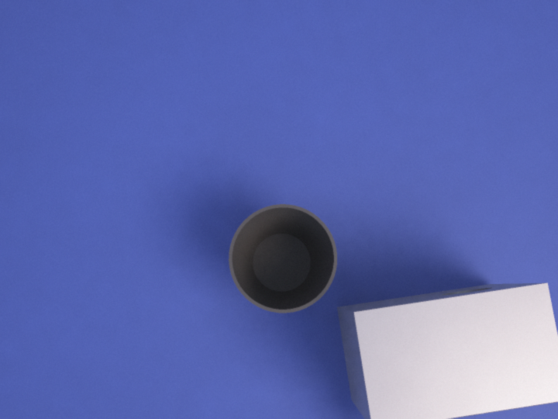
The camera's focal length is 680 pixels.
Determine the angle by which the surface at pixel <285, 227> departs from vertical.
around 12 deg
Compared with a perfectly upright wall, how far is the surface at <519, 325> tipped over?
around 90 deg
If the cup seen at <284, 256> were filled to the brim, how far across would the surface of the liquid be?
around 5.2 cm
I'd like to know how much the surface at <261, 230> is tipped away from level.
around 79 deg
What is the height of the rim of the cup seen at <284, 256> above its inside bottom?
around 5.9 cm
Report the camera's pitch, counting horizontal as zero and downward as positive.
around 83 deg
